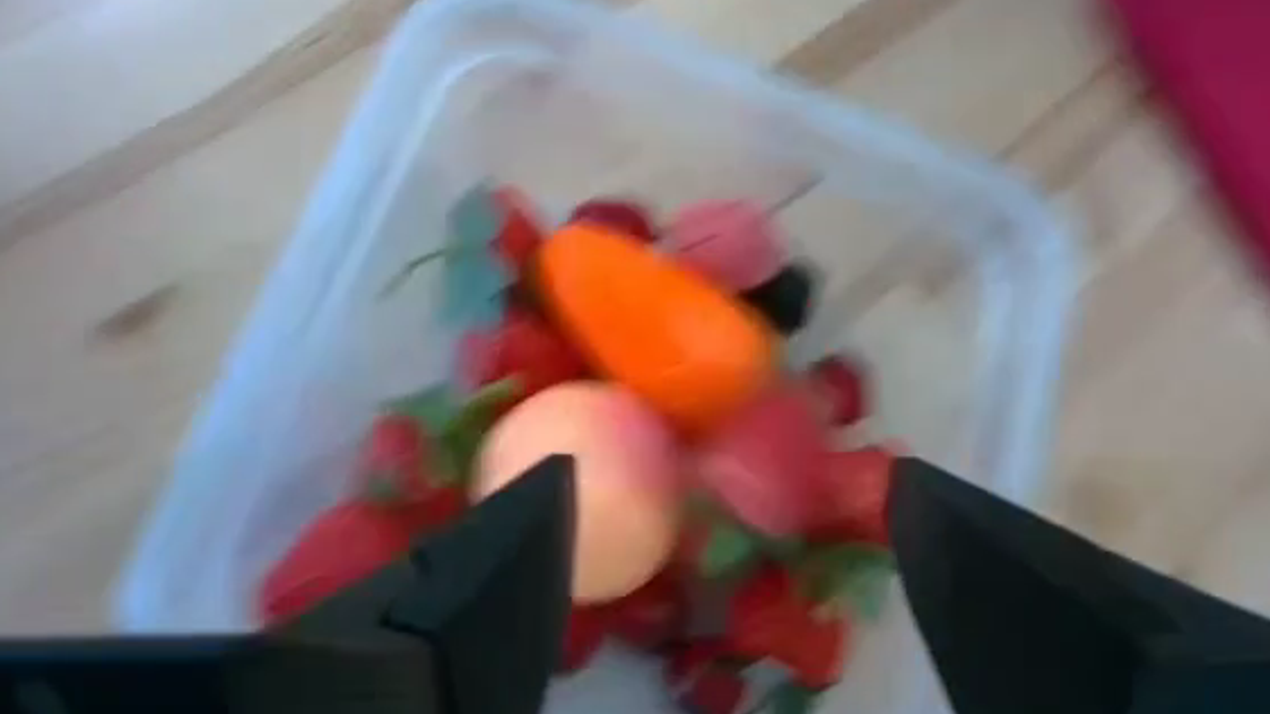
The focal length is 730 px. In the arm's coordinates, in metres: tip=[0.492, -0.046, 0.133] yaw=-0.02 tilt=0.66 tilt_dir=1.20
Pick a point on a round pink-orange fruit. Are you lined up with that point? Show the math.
Round pink-orange fruit: pixel (595, 477)
Where the gripper would land if lowered straight down: (618, 517)
Error right in the image ≈ -0.006 m
Error up in the image ≈ 0.010 m
Image right, in the arm's axes = (cos(yaw), sin(yaw)) = (cos(-0.02), sin(-0.02)) = (1.000, -0.020)
Image up, in the arm's axes = (-sin(yaw), cos(yaw)) = (0.020, 1.000)
Move = error right * image right + error up * image up = -0.006 * (1.000, -0.020) + 0.010 * (0.020, 1.000) = (-0.006, 0.010) m
New position = tip + move = (0.492, -0.046) + (-0.006, 0.010) = (0.486, -0.036) m
Distance to move = sqrt((-0.006)^2 + 0.010^2) = 0.012 m
Lined up (within 0.02 m)? 0.012 < 0.02, so yes
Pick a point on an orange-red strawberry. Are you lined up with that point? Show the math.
Orange-red strawberry: pixel (532, 353)
Where the gripper would land if lowered straight down: (618, 517)
Error right in the image ≈ -0.023 m
Error up in the image ≈ 0.047 m
Image right, in the arm's axes = (cos(yaw), sin(yaw)) = (cos(-0.02), sin(-0.02)) = (1.000, -0.020)
Image up, in the arm's axes = (-sin(yaw), cos(yaw)) = (0.020, 1.000)
Move = error right * image right + error up * image up = -0.023 * (1.000, -0.020) + 0.047 * (0.020, 1.000) = (-0.022, 0.047) m
New position = tip + move = (0.492, -0.046) + (-0.022, 0.047) = (0.470, 0.001) m
Distance to move = sqrt((-0.022)^2 + 0.047^2) = 0.052 m
Lined up (within 0.02 m)? 0.052 >= 0.02, so no
